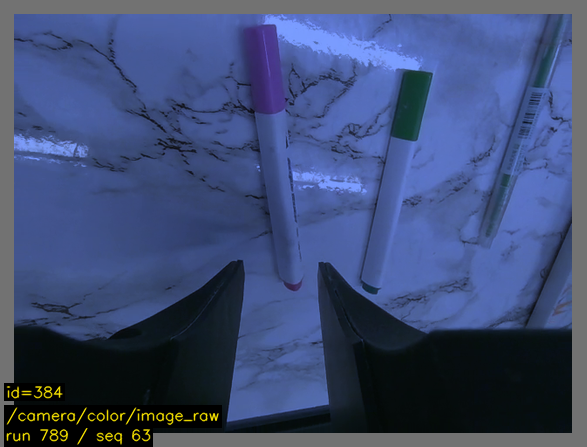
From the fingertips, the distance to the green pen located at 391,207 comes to 7.2 cm.
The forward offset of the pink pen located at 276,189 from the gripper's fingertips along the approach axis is 3.4 cm.
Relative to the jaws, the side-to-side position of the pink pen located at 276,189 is 0.2 cm to the left.
